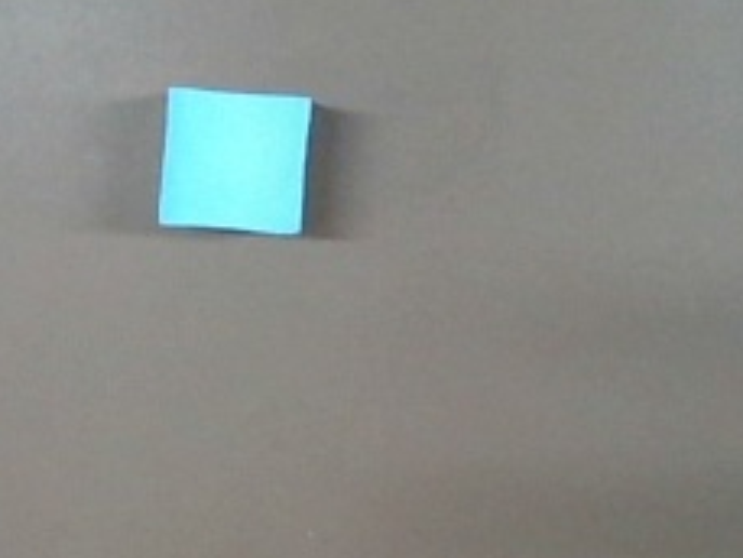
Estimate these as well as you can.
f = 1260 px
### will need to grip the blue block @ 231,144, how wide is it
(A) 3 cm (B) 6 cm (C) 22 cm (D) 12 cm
B

